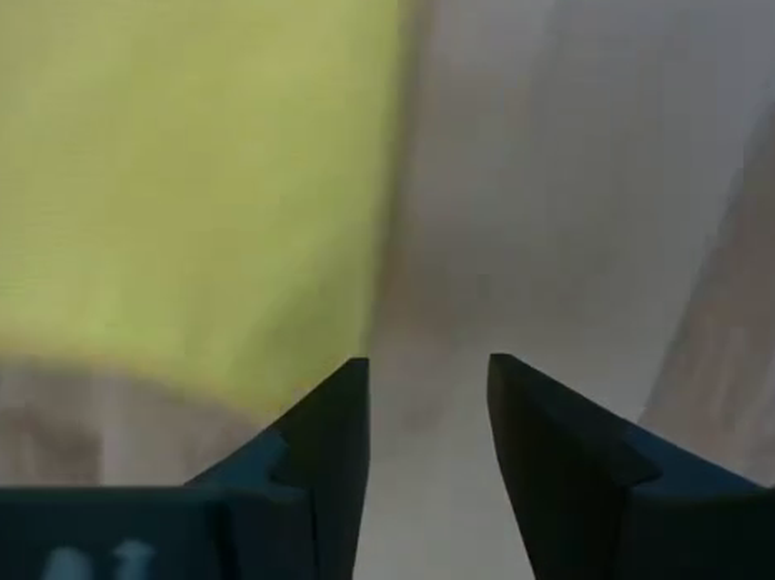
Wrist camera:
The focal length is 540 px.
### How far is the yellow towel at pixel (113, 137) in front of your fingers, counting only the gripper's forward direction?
~1.2 in

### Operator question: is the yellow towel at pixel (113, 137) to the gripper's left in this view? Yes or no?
yes

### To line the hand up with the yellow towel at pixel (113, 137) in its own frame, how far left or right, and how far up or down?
left 2.8 in and up 1.8 in

